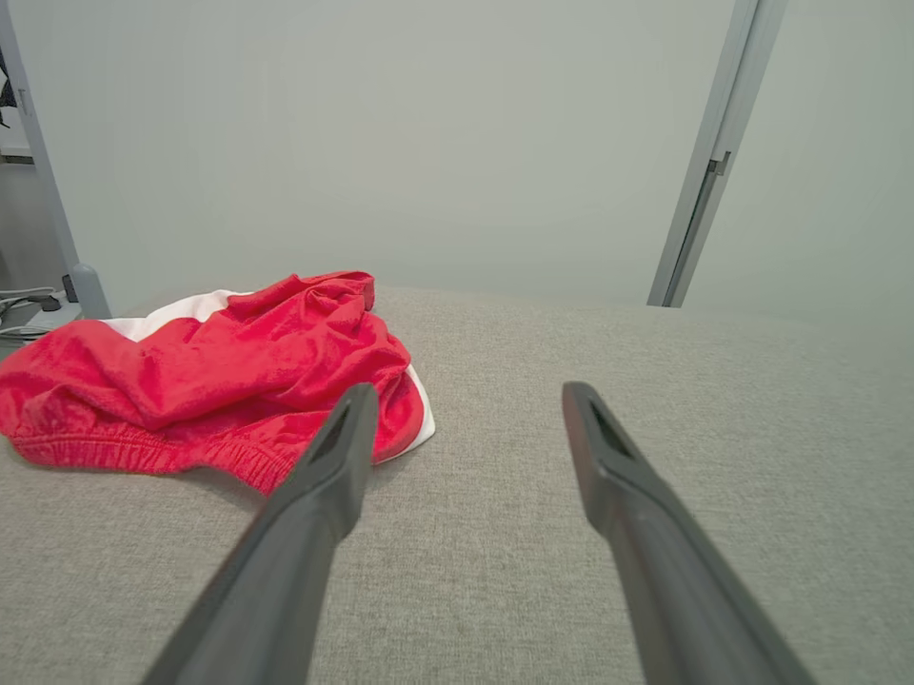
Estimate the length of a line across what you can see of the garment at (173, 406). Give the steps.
Physical size ≈ 21.1 cm
Edge pixels: (11, 441), (410, 355)
Size in pixels = √((410 - 11)² + (441 - 355)²) = 408 px
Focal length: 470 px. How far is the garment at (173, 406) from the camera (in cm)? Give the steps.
Distance from the camera = focal length × physical size / size in pixels = 470 × 21.1 / 408 = 24.3 cm
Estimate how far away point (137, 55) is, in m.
0.625
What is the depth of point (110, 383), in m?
0.254
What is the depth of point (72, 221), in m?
0.748
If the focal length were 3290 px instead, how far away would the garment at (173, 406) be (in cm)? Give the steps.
Distance from the camera = focal length × physical size / size in pixels = 3290 × 21.1 / 408 = 170.1 cm
